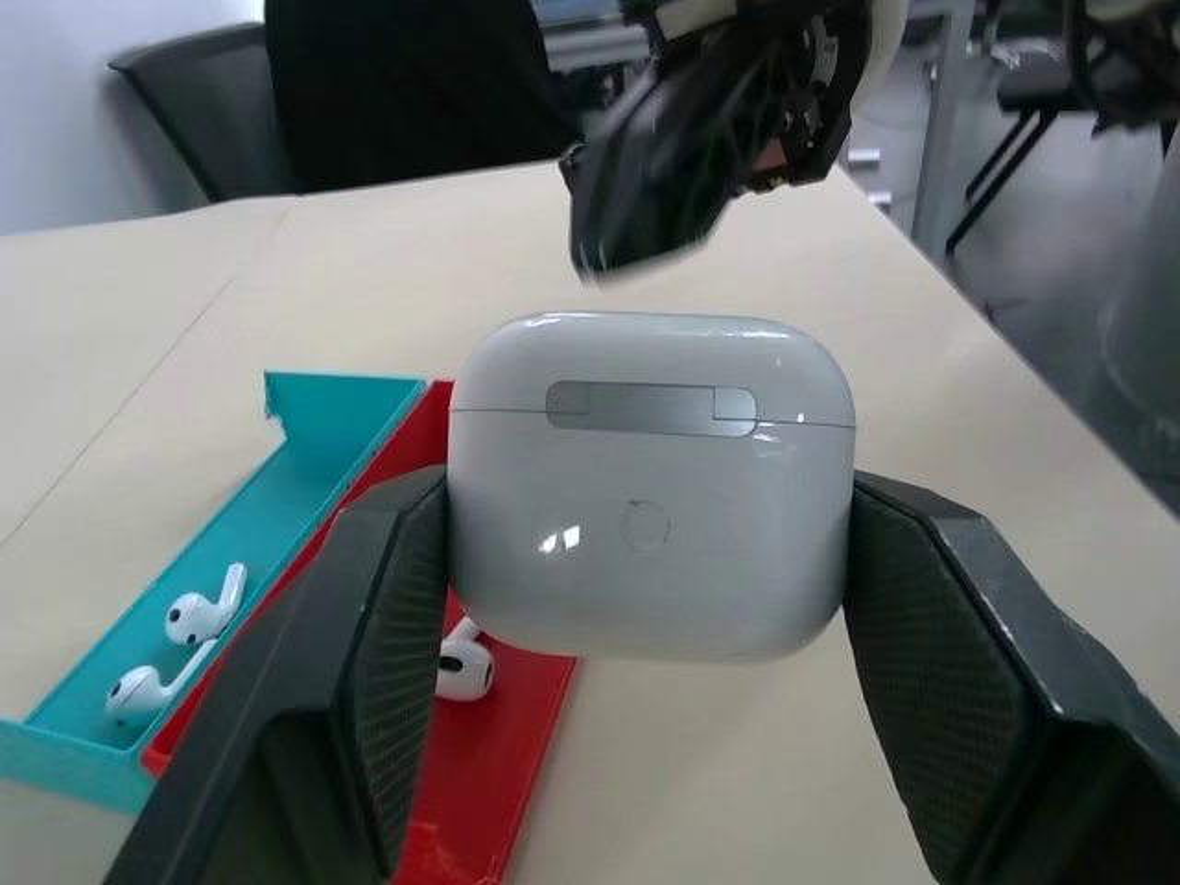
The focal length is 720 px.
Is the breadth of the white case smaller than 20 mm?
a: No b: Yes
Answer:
a
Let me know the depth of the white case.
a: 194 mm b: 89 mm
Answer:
b
